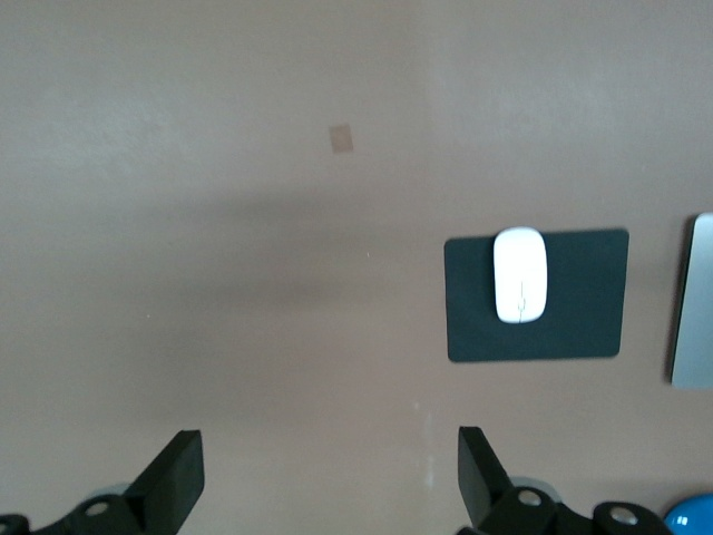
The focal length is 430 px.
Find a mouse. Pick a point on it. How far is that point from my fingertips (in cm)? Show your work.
Where the fingertips would meet: pixel (332, 435), depth ≈ 16.4 cm
Mouse: pixel (518, 247), depth ≈ 48.5 cm
Forward = object depth - fingertip depth = 48.5 - 16.4 = 32.1 cm
Right of the fingertips ≈ 18.9 cm
Down from the fingertips ≈ -9.0 cm
Total distance = √(forward² + right² + down²) = √(32.1² + 18.9² + (-9.0)²) = 38.3 cm
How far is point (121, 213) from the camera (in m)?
0.54
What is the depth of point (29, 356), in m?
0.61
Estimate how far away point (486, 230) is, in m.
0.50
